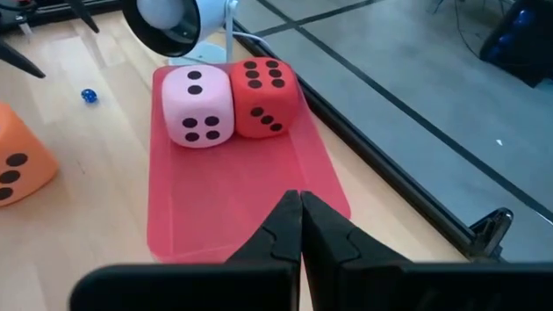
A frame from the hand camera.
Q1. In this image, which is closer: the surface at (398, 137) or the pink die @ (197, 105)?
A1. The pink die @ (197, 105) is nearer the lens.

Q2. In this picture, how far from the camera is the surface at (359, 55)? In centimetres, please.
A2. 211.1 centimetres.

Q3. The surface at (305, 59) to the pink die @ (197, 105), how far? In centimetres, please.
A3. Around 181.6 centimetres, point to point.

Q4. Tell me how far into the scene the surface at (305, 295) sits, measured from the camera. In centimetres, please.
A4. I'd estimate 28.5 centimetres.

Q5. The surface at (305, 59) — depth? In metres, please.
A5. About 2.002 metres from the camera.

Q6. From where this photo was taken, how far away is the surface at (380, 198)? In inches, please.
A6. 14.4 inches.

